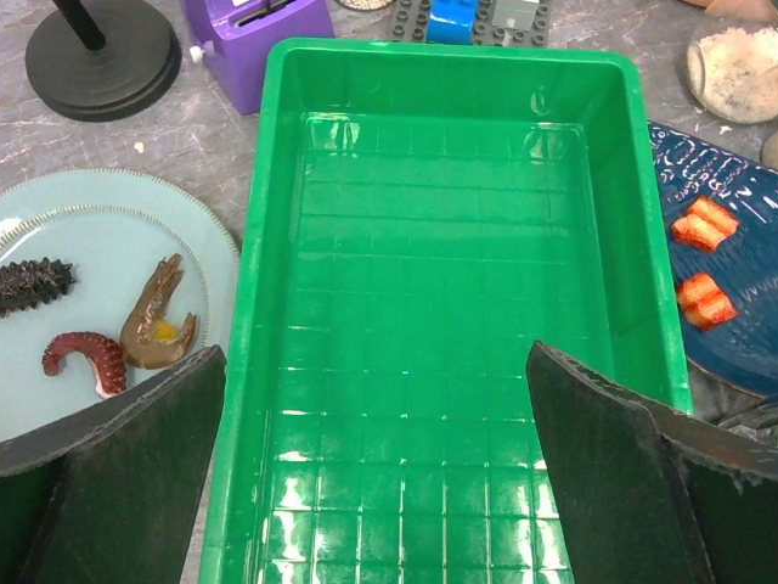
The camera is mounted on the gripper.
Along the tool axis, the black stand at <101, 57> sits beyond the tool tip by 0.308m.
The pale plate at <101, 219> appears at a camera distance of 0.356m.
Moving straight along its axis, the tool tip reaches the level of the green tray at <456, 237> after 0.184m.
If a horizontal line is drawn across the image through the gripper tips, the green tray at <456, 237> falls above it.
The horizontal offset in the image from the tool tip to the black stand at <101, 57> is 0.210m to the left.
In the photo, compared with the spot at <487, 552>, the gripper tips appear higher.
